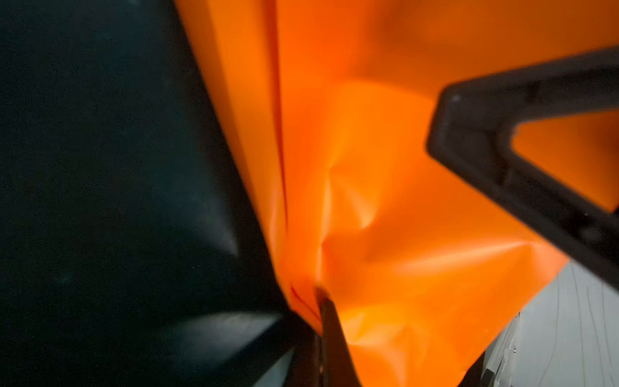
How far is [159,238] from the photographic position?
0.194ft

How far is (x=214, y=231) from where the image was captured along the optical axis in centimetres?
6.8

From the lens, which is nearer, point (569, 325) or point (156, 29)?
point (156, 29)

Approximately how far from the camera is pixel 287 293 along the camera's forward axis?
84 mm

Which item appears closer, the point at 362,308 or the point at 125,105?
the point at 125,105

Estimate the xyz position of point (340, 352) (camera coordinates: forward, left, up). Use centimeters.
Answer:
(7.0, -0.9, -4.2)

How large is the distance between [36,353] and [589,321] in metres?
0.71

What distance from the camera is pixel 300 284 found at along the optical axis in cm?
8.7

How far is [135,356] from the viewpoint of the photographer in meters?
0.06

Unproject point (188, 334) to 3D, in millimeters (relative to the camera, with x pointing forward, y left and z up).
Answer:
(69, 33, -36)

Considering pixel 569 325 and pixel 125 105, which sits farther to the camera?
pixel 569 325

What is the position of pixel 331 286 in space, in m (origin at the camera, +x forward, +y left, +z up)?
(0.096, -0.009, -0.034)

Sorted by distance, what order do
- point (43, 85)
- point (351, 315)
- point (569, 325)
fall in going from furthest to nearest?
1. point (569, 325)
2. point (351, 315)
3. point (43, 85)

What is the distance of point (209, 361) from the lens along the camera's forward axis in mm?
75

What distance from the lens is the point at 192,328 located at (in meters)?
0.07

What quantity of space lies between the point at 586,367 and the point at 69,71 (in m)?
0.78

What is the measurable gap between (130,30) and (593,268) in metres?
0.10

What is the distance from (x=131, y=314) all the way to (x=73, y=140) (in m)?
0.04

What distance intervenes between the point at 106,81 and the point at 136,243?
0.103ft

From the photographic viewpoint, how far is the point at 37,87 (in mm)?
40

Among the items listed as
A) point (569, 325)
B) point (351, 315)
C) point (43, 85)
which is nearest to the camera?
point (43, 85)

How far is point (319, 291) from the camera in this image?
0.304 feet
